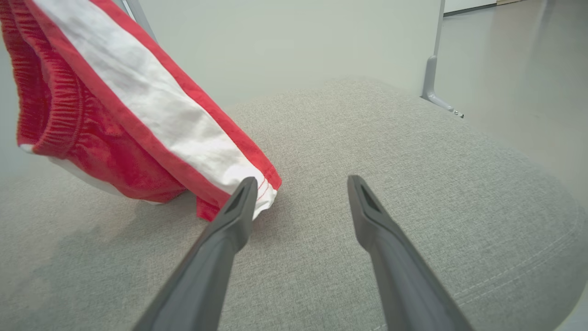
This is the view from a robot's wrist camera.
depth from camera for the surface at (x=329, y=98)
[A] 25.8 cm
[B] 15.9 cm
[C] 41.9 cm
[C] 41.9 cm
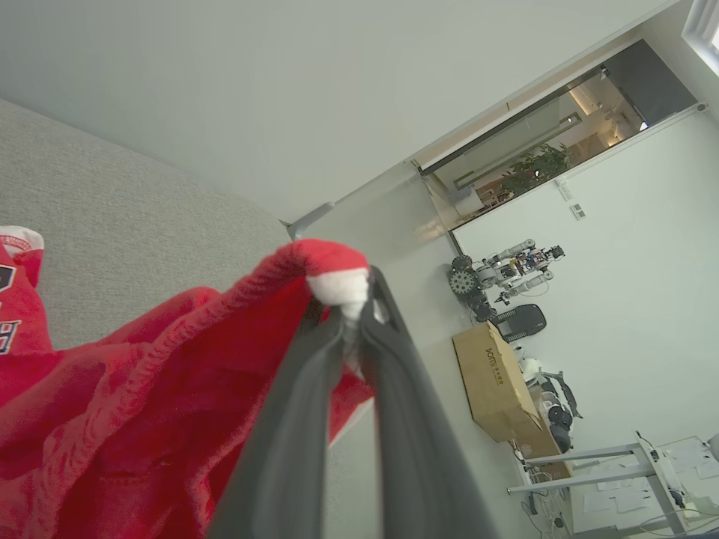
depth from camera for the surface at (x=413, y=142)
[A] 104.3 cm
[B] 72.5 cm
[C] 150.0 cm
[A] 104.3 cm
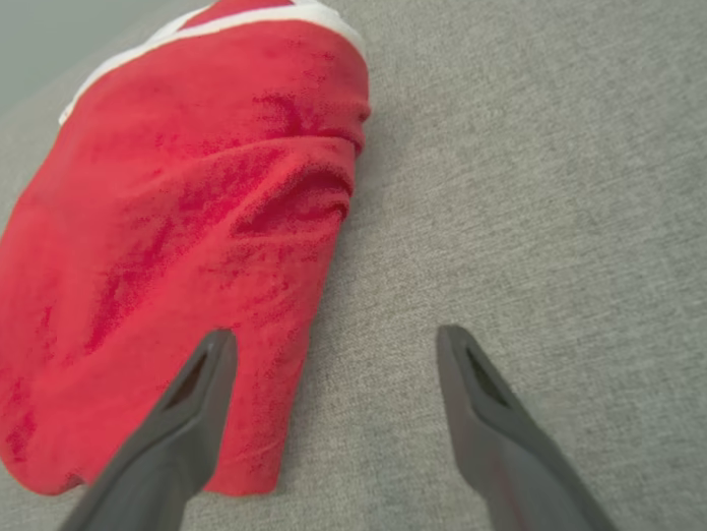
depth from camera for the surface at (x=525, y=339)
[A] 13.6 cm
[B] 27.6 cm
[A] 13.6 cm
